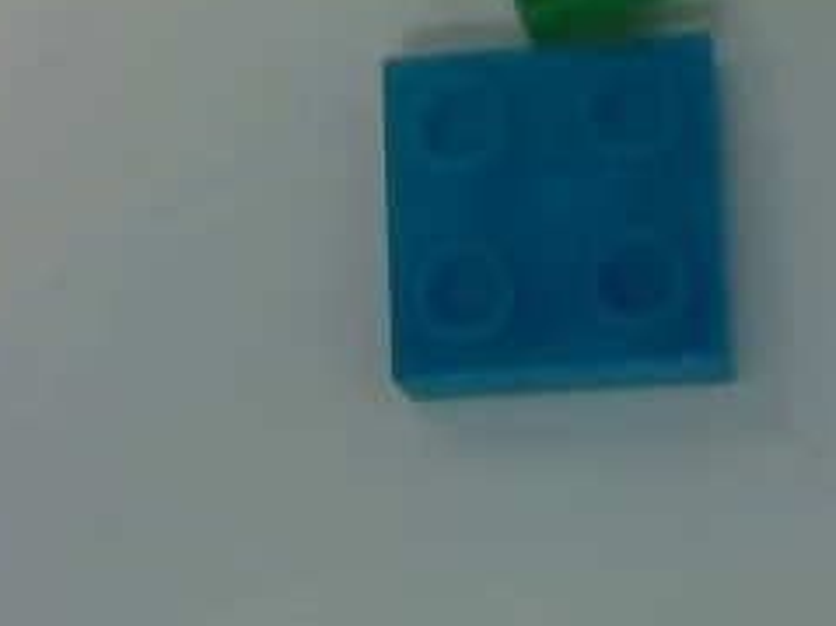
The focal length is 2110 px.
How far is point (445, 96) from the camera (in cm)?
19.4
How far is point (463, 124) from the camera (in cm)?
19.4
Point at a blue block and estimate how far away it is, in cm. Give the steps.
Position in the image: (557, 173)
Opposite edges: (546, 51), (564, 386)
Size in the image = sqrt((564 - 546)^2 + (386 - 51)^2) = 335 px
True size ≈ 3.1 cm
Distance from the camera = focal length * true size / size in the image = 2110 * 3.1 / 335 = 19.5 cm
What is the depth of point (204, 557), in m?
0.202
